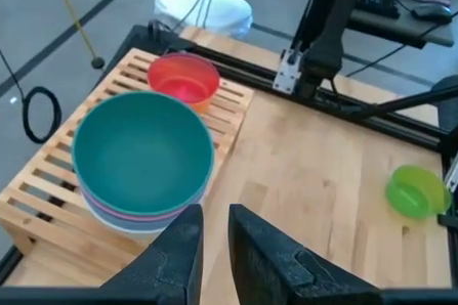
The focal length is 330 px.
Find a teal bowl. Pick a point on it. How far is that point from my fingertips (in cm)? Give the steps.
Where the fingertips would meet: pixel (222, 218), depth ≈ 11.0 cm
Teal bowl: pixel (141, 142), depth ≈ 40.8 cm
Forward = object depth - fingertip depth = 40.8 - 11.0 = 29.8 cm
Right of the fingertips ≈ -7.1 cm
Down from the fingertips ≈ -4.1 cm
Straight-line distance = sqrt(forward^2 + right^2 + down^2) = sqrt(29.8^2 + (-7.1)^2 + (-4.1)^2) = 30.9 cm
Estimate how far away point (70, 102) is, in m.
1.914
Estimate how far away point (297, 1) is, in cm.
273.5
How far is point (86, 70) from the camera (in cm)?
209.9
